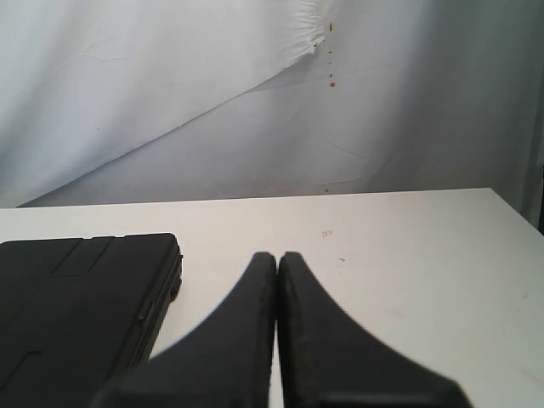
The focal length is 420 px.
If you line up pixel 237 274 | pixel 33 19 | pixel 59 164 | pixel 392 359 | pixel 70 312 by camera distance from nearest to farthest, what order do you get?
pixel 392 359, pixel 70 312, pixel 237 274, pixel 33 19, pixel 59 164

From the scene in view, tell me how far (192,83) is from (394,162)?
0.48 m

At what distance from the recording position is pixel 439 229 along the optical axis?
22.69 inches

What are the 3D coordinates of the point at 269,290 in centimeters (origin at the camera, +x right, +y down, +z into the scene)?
(-0.1, 2.3, 9.2)

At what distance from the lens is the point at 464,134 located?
3.040 ft

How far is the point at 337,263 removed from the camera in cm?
51.1

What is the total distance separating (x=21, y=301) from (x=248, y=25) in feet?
2.10

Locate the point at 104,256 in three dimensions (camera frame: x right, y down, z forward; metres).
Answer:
(-0.177, 0.074, 0.448)

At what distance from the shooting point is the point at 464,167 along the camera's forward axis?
954 mm

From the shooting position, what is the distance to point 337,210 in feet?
2.10

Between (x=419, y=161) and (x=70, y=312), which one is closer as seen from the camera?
(x=70, y=312)

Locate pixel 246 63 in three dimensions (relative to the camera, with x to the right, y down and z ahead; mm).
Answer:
(-51, -253, 860)

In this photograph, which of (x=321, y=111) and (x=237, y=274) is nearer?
(x=237, y=274)

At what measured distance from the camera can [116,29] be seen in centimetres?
81.5

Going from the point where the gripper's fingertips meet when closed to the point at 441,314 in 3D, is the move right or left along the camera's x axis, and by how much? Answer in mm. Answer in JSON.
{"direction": "right", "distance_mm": 169}

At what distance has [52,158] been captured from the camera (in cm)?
91.0

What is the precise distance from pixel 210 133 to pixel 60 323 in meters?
0.61

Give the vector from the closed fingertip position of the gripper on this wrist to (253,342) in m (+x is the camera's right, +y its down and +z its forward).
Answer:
(-0.005, -0.008, -0.051)

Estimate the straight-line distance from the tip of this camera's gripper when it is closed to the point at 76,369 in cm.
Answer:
25.9

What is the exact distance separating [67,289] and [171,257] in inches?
4.06

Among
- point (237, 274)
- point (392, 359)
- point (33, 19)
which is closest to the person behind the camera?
point (392, 359)

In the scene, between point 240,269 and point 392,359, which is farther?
point 240,269

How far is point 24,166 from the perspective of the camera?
0.91 metres

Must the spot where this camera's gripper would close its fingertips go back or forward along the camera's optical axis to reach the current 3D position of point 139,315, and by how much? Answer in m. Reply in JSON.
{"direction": "forward", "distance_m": 0.247}

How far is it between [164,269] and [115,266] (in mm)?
49

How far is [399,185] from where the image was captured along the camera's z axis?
3.221 ft

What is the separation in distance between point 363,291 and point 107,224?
397mm
